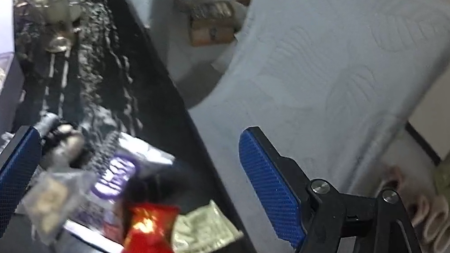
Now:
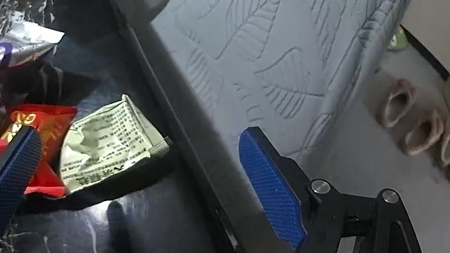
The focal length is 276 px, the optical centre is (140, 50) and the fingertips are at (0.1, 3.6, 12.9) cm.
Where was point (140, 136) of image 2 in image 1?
[224, 228]
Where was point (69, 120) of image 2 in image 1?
[177, 215]
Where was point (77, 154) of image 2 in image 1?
[184, 236]
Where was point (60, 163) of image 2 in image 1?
[172, 241]
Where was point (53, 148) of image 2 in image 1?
[165, 231]
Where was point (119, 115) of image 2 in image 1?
[211, 214]
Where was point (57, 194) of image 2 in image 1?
out of view
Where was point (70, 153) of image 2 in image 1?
[179, 236]
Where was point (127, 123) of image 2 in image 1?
[216, 220]
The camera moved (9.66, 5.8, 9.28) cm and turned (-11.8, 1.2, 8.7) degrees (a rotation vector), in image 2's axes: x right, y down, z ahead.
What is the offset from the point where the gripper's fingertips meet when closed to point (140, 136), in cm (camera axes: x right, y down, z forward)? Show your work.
In image 1: (224, 228)
Lens distortion: too large to triangulate
Depth by eye ≈ 15.1 cm
Right of the camera ≈ 0.0 cm
Down from the camera ≈ 4.9 cm
Offset = (right, down, depth) - fingertips = (0.0, 4.9, 15.1) - (0.1, 3.6, 12.9) = (-0.1, 1.3, 2.2) cm
Between the fingers? no
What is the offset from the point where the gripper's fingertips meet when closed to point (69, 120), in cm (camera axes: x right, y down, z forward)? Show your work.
In image 1: (177, 215)
Lens distortion: too large to triangulate
Depth by eye ≈ 17.2 cm
Right of the camera ≈ -4.7 cm
Down from the camera ≈ 4.6 cm
Offset = (right, down, depth) - fingertips = (-4.7, 4.6, 17.2) - (0.1, 3.6, 12.9) = (-4.8, 1.0, 4.3) cm
Between the fingers? no
